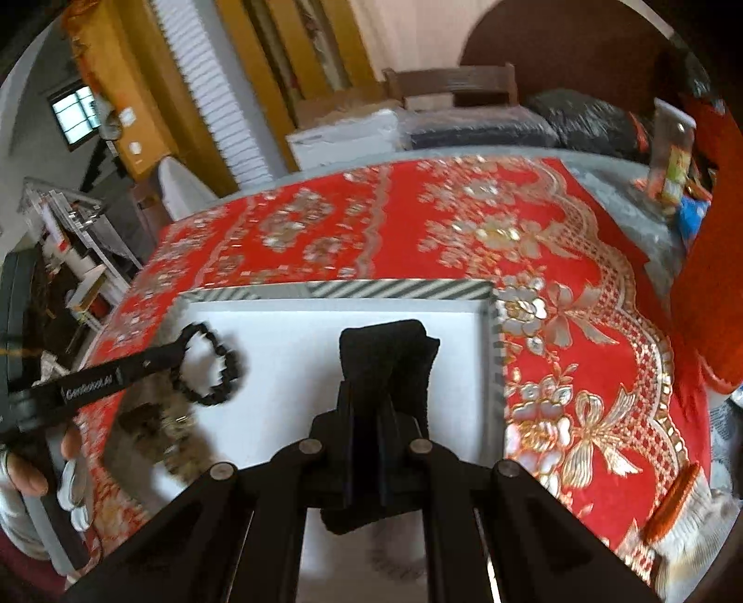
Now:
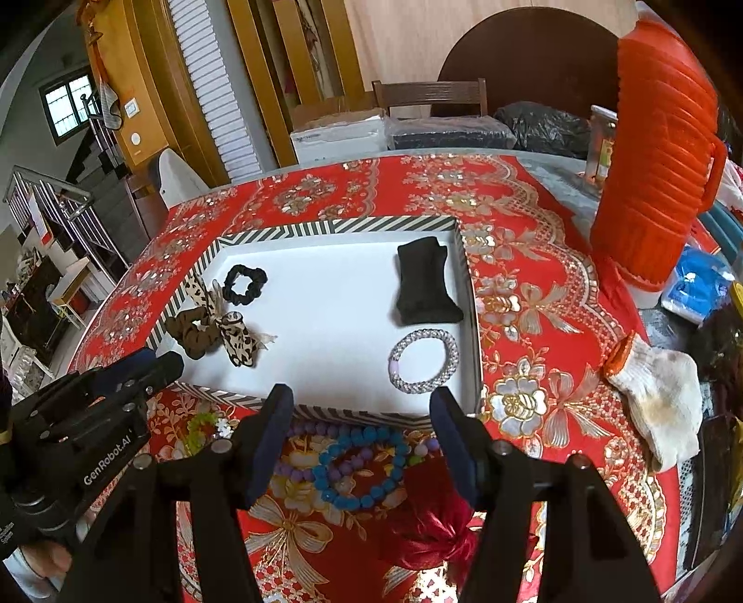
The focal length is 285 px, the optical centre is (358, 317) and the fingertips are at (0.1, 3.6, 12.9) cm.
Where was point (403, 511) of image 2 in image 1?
out of view
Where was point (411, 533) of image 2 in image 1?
out of view
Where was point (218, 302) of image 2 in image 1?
[175, 400]
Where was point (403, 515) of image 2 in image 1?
out of view
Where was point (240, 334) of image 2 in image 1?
[185, 447]
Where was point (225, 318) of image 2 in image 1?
[177, 424]
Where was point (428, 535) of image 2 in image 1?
out of view
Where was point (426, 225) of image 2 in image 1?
[444, 293]
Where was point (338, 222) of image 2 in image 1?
[317, 285]
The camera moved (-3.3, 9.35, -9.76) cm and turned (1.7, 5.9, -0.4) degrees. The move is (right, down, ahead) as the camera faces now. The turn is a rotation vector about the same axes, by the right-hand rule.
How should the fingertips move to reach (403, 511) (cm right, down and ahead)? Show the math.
Same point in image 1: out of view, so can't triangulate
Depth by eye ≈ 14.4 cm
Right of the camera ≈ 2.8 cm
Down from the camera ≈ 12.0 cm
From the fingertips = (right, down, depth) - fingertips = (2.8, 12.0, 14.4) - (0.1, 3.6, 12.9) = (2.7, 8.4, 1.5) cm
Between the fingers? no
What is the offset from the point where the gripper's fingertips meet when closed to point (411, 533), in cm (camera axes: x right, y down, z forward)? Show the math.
Same point in image 1: out of view, so can't triangulate
Depth by eye ≈ 12.9 cm
Right of the camera ≈ 3.1 cm
Down from the camera ≈ 12.6 cm
From the fingertips = (right, down, depth) - fingertips = (3.1, 12.6, 12.9) - (0.1, 3.6, 12.9) = (3.0, 9.0, 0.0) cm
Between the fingers? no
